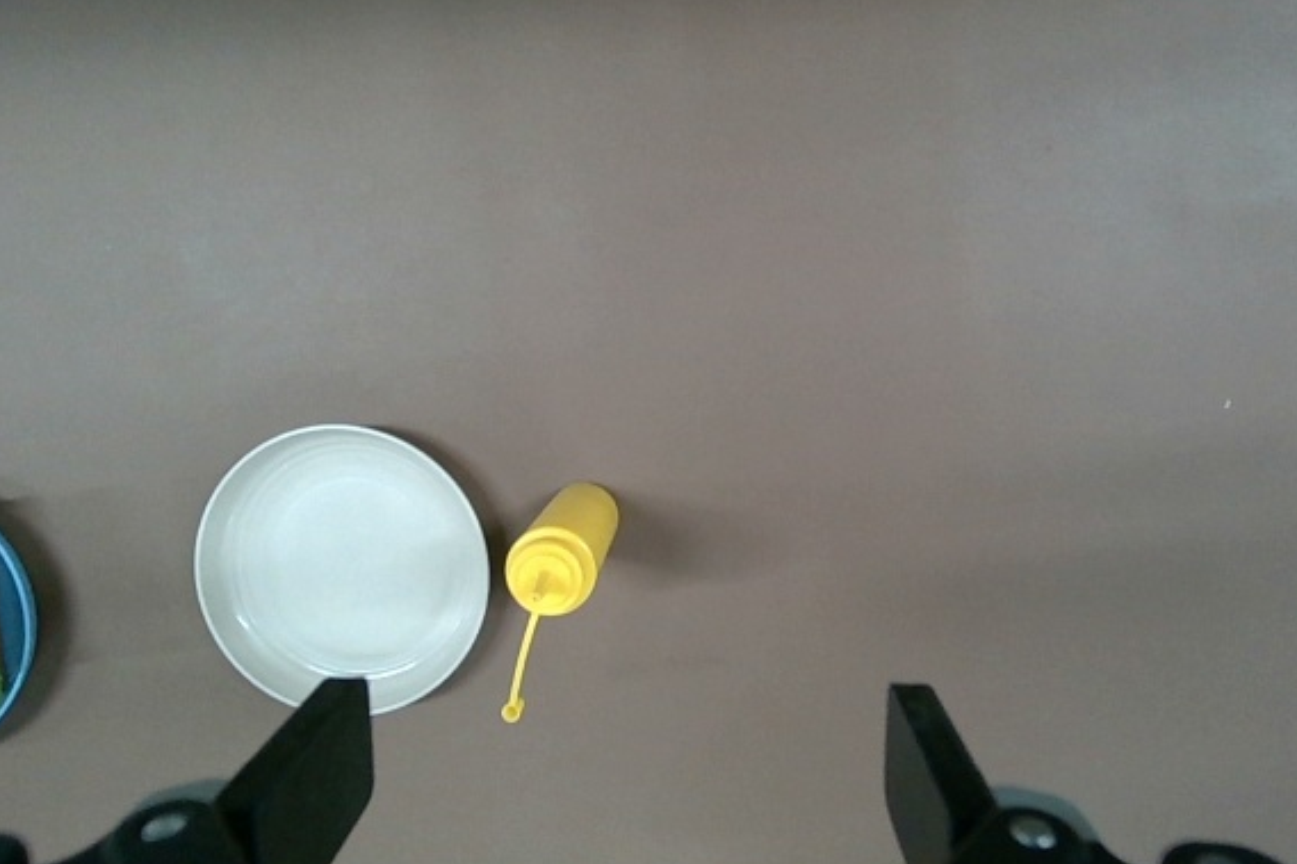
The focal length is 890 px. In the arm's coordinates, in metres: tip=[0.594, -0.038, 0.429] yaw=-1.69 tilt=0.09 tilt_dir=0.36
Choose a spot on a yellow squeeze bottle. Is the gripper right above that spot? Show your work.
Yellow squeeze bottle: pixel (555, 561)
Where the gripper would land: (698, 445)
Error right in the picture ≈ -0.070 m
Error up in the picture ≈ -0.043 m
Picture right, in the arm's axes = (cos(yaw), sin(yaw)) = (cos(-1.69), sin(-1.69)) = (-0.119, -0.993)
Picture up, in the arm's axes = (-sin(yaw), cos(yaw)) = (0.993, -0.119)
Move = error right × picture right + error up × picture up = -0.070 × (-0.119, -0.993) + (-0.043) × (0.993, -0.119) = (-0.034, 0.075) m
Target = tip + move = (0.594, -0.038) + (-0.034, 0.075) = (0.560, 0.037) m
Length of the move = √((-0.034)² + 0.075²) = 0.082 m
Lined up (within 0.02 m)? 0.082 ≥ 0.02, so no
